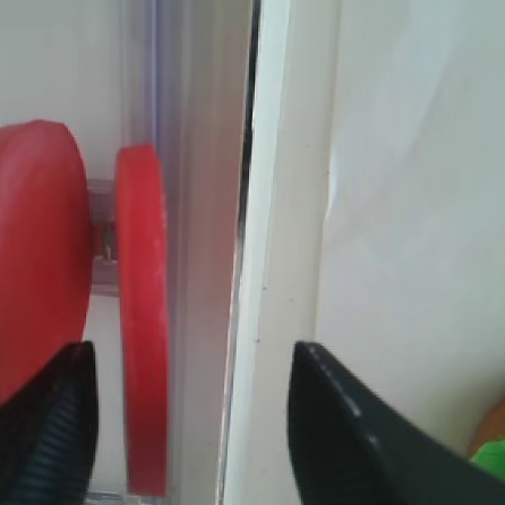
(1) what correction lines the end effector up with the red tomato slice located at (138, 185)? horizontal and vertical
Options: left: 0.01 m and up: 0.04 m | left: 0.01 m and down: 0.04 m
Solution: left: 0.01 m and up: 0.04 m
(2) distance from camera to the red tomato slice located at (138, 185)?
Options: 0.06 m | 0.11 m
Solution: 0.11 m
